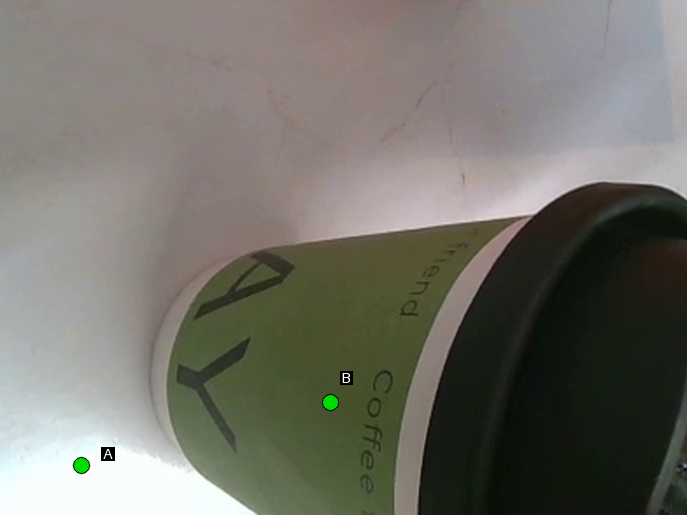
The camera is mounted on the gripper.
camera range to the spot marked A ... 16.0 centimetres
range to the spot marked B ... 10.5 centimetres
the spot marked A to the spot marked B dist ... 8.5 centimetres
